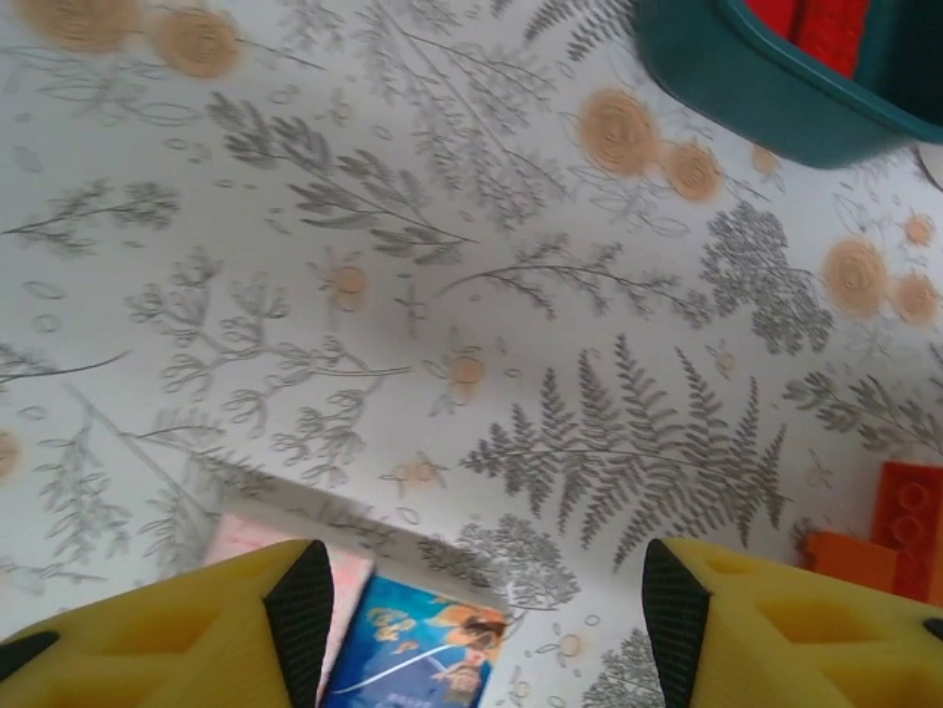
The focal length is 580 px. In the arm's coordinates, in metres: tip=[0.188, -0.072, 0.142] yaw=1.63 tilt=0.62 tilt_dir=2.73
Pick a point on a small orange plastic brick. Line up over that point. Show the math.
Small orange plastic brick: at (865, 564)
Spot straight below the gripper: (380, 476)
Gap right in the picture ≈ 0.208 m
Gap up in the picture ≈ -0.046 m
Picture right, in the arm's axes = (cos(yaw), sin(yaw)) = (cos(1.63), sin(1.63)) = (-0.059, 0.998)
Picture up, in the arm's axes = (-sin(yaw), cos(yaw)) = (-0.998, -0.059)
Move = gap right × picture right + gap up × picture up = 0.208 × (-0.059, 0.998) + (-0.046) × (-0.998, -0.059) = (0.034, 0.210) m
New position = tip + move = (0.188, -0.072) + (0.034, 0.210) = (0.222, 0.138) m
Distance to move = √(0.034² + 0.210²) = 0.213 m
Lined up before the move (within 0.02 m)? 0.213 ≥ 0.02, so no
